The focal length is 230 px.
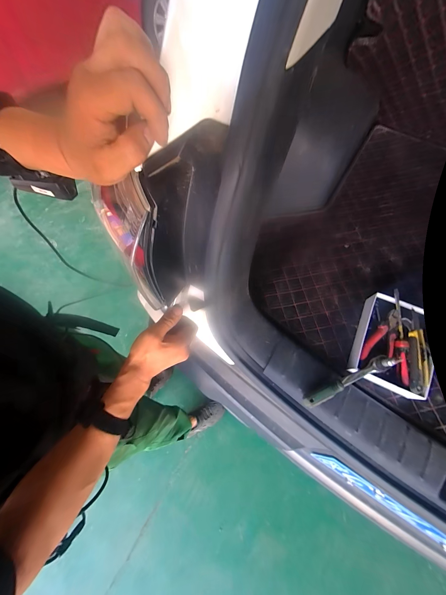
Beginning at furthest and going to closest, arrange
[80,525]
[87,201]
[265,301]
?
[87,201]
[265,301]
[80,525]

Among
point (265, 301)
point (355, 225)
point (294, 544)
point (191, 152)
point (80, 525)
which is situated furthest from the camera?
point (294, 544)

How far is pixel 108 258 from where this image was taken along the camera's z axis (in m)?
1.581

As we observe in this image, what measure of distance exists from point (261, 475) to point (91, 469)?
41.38 inches

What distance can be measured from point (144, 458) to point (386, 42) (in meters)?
1.741

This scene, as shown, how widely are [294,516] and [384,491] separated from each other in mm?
762

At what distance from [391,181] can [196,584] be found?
5.697 feet

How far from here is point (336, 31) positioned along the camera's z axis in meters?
0.581

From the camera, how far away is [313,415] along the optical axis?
46.1 cm

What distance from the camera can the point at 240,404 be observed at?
537 mm

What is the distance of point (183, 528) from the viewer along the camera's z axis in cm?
103.3

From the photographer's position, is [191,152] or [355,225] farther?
[355,225]

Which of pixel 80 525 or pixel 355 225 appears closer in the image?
pixel 80 525

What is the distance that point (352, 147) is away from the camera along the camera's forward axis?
0.606 m

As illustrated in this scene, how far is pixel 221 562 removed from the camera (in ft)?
3.086

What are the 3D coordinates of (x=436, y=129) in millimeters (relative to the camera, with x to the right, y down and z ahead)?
(653, -515, 690)

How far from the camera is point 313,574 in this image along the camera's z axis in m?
0.902

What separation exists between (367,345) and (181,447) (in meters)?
1.044

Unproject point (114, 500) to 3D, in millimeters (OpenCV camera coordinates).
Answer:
(-508, 952, 1057)

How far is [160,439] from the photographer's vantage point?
796 millimetres

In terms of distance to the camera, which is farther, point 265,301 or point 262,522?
point 262,522

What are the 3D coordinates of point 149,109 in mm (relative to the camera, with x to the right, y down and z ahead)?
(-58, -151, 180)

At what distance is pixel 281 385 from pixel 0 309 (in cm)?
49.3
